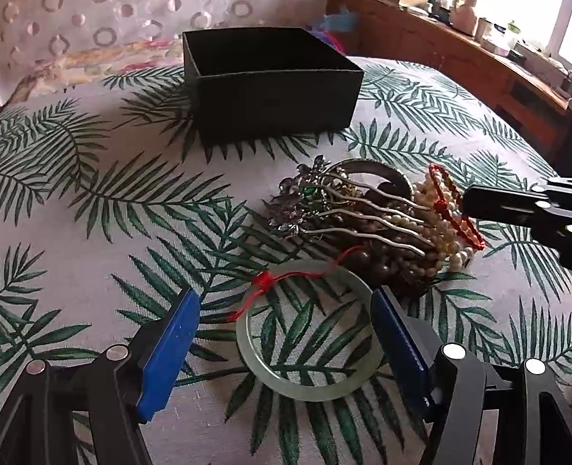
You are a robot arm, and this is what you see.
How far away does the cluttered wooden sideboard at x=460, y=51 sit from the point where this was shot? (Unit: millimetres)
I'd estimate 1062 mm.

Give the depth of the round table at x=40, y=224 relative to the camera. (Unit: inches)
The round table at x=40, y=224 sits about 6.0 in away.

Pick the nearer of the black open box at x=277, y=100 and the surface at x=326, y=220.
The nearer one is the surface at x=326, y=220.

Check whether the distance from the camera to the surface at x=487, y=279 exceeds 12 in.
no

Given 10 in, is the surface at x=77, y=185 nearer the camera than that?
yes

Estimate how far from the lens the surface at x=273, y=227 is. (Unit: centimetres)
Roughly 17.0 cm from the viewpoint.

